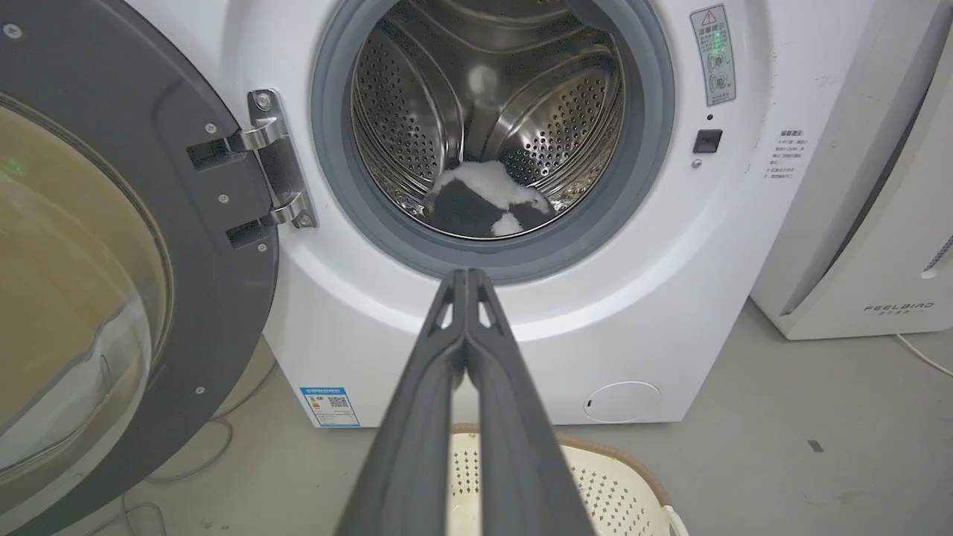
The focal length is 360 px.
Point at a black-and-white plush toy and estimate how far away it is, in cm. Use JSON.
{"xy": [481, 207], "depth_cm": 59.2}
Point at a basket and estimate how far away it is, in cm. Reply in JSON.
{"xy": [623, 493], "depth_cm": 43.9}
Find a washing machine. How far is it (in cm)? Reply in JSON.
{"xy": [233, 132], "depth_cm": 30.3}
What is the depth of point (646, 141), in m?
0.342
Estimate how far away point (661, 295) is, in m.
0.424
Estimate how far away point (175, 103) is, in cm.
26.2
